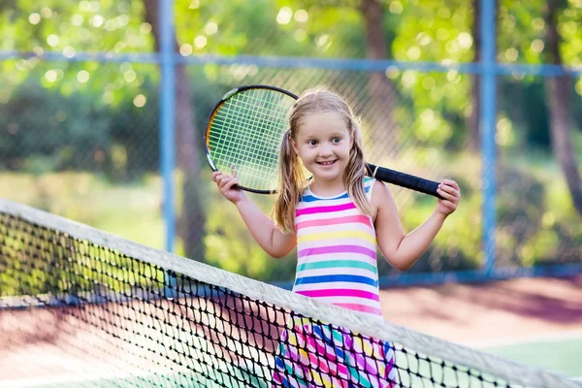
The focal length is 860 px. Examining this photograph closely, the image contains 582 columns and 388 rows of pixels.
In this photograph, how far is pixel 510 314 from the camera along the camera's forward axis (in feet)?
18.8

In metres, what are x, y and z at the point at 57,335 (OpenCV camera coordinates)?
(-1.33, 0.81, 4.88)

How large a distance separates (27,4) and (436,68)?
13.2ft

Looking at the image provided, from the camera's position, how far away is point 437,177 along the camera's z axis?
748 cm

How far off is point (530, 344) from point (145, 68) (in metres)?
5.66

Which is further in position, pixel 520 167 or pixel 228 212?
pixel 520 167

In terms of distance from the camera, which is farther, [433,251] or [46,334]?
[433,251]

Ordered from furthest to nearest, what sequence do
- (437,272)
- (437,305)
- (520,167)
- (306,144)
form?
(520,167) > (437,272) > (437,305) > (306,144)

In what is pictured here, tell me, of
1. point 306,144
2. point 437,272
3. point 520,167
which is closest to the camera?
point 306,144

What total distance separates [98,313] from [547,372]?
4119mm

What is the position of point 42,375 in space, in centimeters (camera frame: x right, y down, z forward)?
(-118, 86, 405)

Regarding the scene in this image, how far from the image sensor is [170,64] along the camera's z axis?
5957 mm

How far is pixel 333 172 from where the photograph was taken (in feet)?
7.70

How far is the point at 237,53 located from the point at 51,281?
3906 mm

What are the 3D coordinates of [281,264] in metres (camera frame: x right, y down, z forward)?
(-0.07, 0.55, 6.74)

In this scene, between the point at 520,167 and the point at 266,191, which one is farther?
the point at 520,167

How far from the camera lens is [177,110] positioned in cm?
718

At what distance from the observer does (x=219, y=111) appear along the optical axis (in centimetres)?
304

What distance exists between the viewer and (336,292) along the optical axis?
2.31m

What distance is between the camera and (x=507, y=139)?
1556 cm

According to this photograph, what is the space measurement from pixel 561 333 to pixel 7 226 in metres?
3.30

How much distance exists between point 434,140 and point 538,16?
5.60 m

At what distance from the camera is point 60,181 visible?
7172mm
